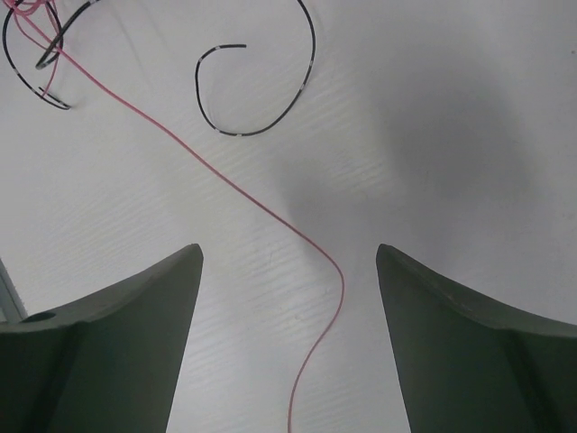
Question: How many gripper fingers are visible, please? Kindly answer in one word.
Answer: Two

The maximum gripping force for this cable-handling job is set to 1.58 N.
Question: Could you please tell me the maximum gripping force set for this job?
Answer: 1.58 N

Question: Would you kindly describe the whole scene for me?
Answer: Two dark gripper fingers reach in from the lower corners over a pale, flat surface. A thin red or pink cable runs from a tangle at the upper left down to the bottom edge between the fingers. Dark cable with small light marks along it curves across the upper part of the view.

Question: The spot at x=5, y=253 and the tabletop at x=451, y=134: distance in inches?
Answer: 12.9

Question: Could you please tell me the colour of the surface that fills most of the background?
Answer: Light grey

